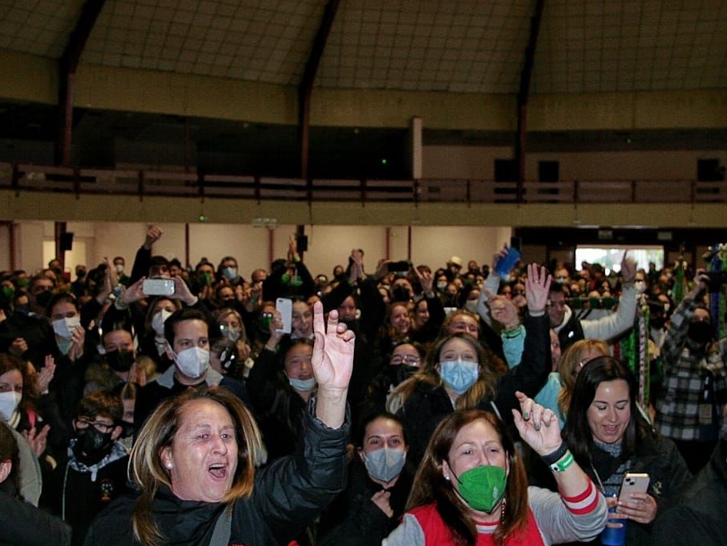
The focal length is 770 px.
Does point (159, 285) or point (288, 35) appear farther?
point (288, 35)

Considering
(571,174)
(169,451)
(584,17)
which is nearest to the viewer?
(169,451)

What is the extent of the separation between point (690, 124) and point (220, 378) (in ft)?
73.6

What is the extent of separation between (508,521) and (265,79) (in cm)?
2198

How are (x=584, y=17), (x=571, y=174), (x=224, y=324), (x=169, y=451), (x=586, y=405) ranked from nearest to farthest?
(x=169, y=451)
(x=586, y=405)
(x=224, y=324)
(x=584, y=17)
(x=571, y=174)

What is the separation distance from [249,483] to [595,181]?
72.1ft

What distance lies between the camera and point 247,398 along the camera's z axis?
15.7 ft

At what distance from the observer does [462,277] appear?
13.8 meters

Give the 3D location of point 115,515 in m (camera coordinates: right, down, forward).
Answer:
(-0.79, 0.77, 2.44)

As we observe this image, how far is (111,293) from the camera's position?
310 inches

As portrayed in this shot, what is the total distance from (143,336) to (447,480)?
488 centimetres

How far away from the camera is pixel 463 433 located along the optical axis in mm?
2648

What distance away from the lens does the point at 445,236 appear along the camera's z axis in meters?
25.3

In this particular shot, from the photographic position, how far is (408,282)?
1144 centimetres

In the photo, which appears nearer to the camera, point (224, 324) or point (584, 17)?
point (224, 324)

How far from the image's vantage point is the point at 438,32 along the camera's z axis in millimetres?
22394

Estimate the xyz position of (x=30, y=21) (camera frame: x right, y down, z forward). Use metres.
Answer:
(-8.16, -6.14, 19.34)

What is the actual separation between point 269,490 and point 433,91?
75.4 feet

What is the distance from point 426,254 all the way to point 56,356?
19.4 metres

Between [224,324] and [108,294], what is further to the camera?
[108,294]

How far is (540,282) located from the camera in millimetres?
4408

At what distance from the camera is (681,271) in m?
7.78

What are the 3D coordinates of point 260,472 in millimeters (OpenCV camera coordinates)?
(-336, 652, 2509)
